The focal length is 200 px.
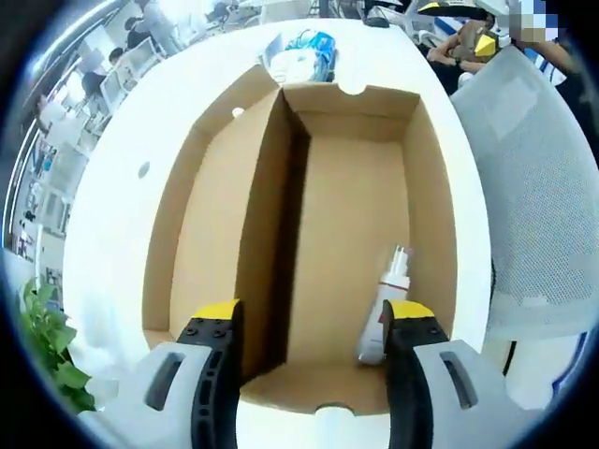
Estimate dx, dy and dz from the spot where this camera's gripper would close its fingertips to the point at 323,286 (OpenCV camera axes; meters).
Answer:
(0.019, 0.023, 0.076)

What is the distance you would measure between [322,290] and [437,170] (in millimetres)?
163

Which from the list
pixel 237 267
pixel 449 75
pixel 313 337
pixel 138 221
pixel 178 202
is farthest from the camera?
pixel 449 75

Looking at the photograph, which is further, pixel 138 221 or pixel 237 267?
pixel 138 221

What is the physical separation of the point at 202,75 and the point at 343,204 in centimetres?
51.3

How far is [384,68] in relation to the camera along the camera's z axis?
0.307 metres

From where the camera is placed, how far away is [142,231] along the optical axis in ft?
0.814

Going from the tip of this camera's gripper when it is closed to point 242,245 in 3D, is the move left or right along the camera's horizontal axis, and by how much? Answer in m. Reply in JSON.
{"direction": "left", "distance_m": 0.043}

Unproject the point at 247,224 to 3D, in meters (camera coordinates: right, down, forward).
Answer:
(-0.044, 0.006, 0.141)

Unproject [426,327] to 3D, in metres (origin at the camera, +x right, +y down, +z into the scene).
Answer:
(0.055, 0.052, 0.070)

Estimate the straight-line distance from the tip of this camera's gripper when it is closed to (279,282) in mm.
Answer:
86

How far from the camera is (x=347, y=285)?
198 millimetres

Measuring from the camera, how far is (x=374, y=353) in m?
0.146

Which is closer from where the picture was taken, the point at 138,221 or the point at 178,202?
the point at 178,202

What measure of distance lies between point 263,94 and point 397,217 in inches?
8.15

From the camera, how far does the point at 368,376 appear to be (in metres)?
0.135

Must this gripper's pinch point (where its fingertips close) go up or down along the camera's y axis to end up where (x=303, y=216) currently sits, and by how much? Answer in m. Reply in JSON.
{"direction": "up", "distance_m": 0.051}

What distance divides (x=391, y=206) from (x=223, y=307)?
20.0 cm

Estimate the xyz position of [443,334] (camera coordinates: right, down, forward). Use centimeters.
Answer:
(6.1, 5.3, 6.2)

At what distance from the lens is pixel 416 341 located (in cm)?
6.1

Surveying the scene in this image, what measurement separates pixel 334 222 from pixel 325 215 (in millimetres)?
13

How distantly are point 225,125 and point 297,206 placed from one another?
0.155 metres

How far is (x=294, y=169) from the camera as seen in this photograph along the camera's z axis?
243 millimetres

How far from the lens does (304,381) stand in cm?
13.2

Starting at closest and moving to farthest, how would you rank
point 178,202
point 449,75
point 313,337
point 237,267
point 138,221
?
point 237,267 → point 313,337 → point 178,202 → point 138,221 → point 449,75

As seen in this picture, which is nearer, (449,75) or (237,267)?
(237,267)

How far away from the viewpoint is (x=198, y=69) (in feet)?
1.296
